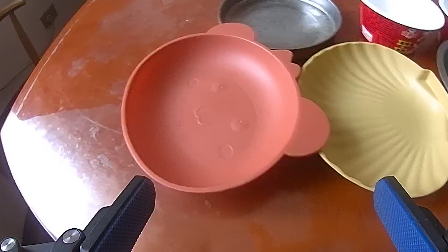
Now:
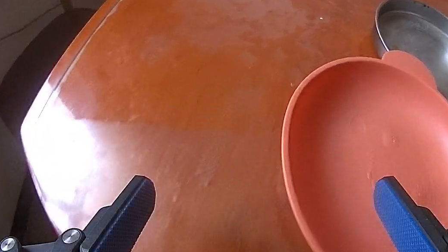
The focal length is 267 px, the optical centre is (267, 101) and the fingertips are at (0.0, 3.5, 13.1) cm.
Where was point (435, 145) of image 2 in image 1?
[254, 82]
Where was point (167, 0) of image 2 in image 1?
[86, 36]
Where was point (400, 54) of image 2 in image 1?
[228, 24]
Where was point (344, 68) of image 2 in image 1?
[176, 45]
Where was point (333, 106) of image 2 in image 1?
[172, 73]
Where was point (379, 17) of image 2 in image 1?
[229, 4]
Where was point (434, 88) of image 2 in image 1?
[252, 39]
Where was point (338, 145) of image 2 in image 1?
[176, 102]
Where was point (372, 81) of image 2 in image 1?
[200, 49]
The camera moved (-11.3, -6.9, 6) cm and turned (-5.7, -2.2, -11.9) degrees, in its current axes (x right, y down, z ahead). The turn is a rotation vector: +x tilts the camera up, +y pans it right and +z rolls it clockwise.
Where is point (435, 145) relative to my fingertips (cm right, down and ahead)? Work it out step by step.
Match in image 1: (254, 82)
Lens distortion: too large to triangulate
Depth ≈ 16.2 cm
Right of the camera ≈ 12.0 cm
Down from the camera ≈ 3.2 cm
From the fingertips = (right, down, depth) - fingertips = (12.0, 3.2, 16.2) - (0.0, 3.5, 13.1) = (12.0, -0.3, 3.1) cm
Would closing now pinch that exact spot? no
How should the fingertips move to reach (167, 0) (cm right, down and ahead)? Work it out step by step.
Match in image 1: (86, 36)
Lens distortion: too large to triangulate
Depth ≈ 23.3 cm
Right of the camera ≈ -9.8 cm
Down from the camera ≈ -9.8 cm
From the fingertips = (right, down, depth) - fingertips = (-9.8, -9.8, 23.3) - (0.0, 3.5, 13.1) = (-9.8, -13.3, 10.2) cm
Would closing now pinch that exact spot? no
